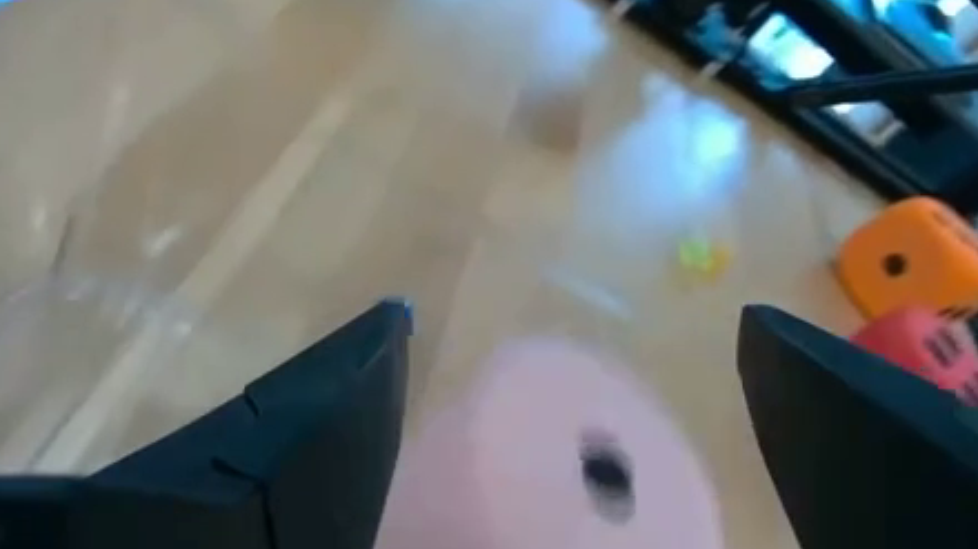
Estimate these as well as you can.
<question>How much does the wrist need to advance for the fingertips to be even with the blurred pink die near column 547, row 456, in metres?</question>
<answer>approx. 0.143 metres</answer>
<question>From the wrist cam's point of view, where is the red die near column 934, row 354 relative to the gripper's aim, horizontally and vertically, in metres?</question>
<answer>right: 0.202 metres; down: 0.131 metres</answer>
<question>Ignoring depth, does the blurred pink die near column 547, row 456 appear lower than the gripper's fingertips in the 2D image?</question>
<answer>yes</answer>
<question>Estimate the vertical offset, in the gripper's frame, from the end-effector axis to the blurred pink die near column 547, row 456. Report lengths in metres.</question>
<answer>down: 0.138 metres</answer>
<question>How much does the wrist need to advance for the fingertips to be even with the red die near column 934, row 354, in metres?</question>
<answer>approx. 0.210 metres</answer>
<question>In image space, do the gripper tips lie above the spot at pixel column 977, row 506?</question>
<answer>yes</answer>
